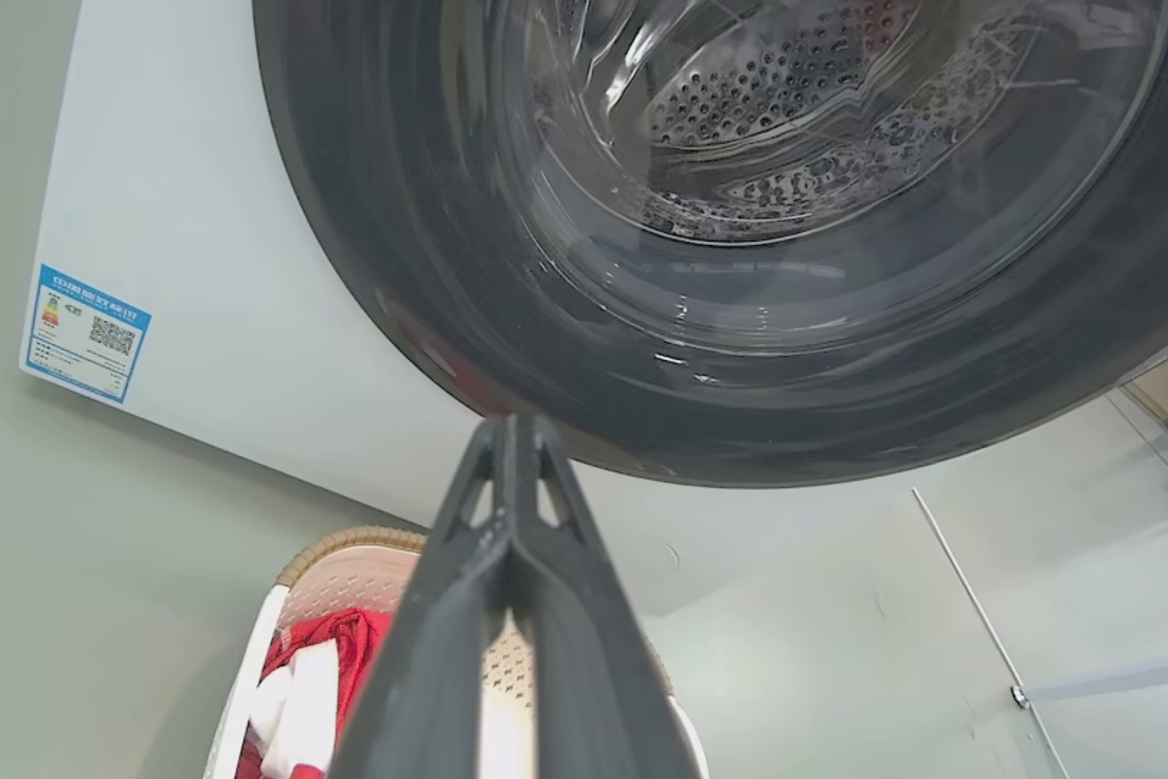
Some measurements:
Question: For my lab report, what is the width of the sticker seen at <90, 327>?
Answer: That'd be about 7.8 cm.

